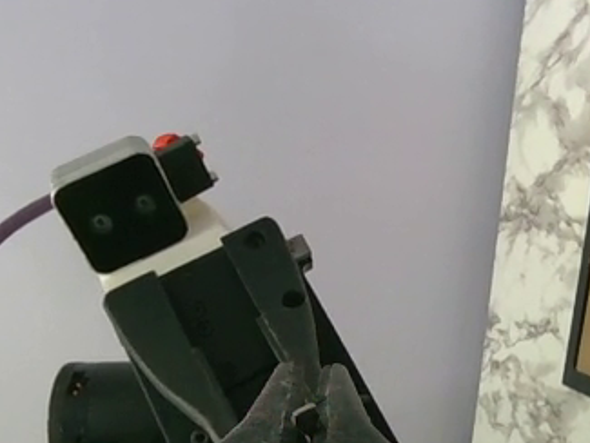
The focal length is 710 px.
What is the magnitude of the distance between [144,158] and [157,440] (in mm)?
129

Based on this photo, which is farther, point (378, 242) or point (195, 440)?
point (378, 242)

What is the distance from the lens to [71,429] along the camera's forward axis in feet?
1.054

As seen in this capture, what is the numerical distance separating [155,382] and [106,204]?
0.081 m

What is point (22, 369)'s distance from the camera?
0.807 metres

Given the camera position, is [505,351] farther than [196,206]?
Yes

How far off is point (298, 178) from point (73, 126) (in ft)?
0.870

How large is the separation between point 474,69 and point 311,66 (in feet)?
0.674

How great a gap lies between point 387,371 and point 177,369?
65.6 cm

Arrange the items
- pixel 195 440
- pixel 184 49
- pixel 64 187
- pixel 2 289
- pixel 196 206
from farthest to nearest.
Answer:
1. pixel 184 49
2. pixel 2 289
3. pixel 196 206
4. pixel 64 187
5. pixel 195 440

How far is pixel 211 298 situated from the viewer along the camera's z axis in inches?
10.35

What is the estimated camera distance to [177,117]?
2.820 ft

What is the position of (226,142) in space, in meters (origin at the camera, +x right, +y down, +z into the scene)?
(-0.080, -0.092, 0.862)

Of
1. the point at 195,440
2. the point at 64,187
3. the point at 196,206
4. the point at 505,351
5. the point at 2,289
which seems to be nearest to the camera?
the point at 195,440

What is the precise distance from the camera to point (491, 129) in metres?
0.889

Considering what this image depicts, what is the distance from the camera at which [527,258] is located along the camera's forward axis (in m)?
0.727

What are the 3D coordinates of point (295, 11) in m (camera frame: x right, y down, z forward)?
(0.002, -0.251, 0.885)

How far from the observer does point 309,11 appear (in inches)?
34.92

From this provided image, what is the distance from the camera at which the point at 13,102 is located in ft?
2.775

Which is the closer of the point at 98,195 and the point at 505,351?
the point at 98,195

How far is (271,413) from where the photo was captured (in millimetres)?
111

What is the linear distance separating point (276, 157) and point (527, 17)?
339 millimetres

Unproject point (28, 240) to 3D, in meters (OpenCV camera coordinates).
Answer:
(-0.299, 0.023, 0.822)
